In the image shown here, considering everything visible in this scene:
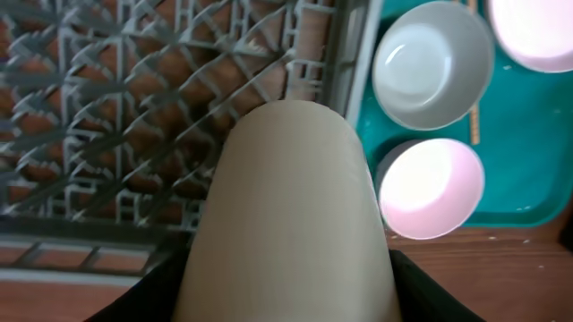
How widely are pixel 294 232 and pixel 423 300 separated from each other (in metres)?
0.031

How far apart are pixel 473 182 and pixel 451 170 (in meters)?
0.028

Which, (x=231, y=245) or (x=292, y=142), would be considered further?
(x=292, y=142)

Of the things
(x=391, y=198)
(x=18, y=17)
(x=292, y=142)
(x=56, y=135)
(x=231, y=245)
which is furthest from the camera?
(x=391, y=198)

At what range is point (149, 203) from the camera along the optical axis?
1.081ft

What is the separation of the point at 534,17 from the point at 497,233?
0.902 ft

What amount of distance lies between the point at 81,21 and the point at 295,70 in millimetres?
202

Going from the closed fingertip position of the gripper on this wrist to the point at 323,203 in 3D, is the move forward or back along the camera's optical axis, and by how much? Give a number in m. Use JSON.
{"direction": "back", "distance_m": 0.019}

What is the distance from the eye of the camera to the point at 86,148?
309 mm

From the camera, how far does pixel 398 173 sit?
0.355 metres

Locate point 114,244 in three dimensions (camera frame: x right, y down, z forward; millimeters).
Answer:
(-174, 83, 290)

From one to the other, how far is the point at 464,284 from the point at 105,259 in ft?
1.549

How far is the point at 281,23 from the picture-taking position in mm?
294

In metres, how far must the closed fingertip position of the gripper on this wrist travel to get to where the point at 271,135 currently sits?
0.042

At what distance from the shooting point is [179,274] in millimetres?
74

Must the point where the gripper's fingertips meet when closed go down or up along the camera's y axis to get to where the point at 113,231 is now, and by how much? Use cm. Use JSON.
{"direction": "down", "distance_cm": 4.2}

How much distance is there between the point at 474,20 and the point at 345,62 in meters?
0.140

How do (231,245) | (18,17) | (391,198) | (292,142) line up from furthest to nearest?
(391,198)
(18,17)
(292,142)
(231,245)

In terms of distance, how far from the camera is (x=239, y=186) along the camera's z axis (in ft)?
0.271

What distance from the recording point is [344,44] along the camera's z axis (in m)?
0.254

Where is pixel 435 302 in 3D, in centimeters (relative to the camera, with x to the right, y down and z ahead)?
(3.1, 3.0, 6.1)

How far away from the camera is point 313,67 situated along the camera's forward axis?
309 millimetres

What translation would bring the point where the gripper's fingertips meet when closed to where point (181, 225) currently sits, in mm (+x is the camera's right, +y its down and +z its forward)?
(-124, 42, 246)

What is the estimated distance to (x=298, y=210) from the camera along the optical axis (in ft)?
0.239

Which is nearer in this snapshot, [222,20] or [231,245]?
[231,245]

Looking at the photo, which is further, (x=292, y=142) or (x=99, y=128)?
(x=99, y=128)

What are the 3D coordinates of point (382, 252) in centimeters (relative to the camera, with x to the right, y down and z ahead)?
(2.6, 2.4, 7.8)
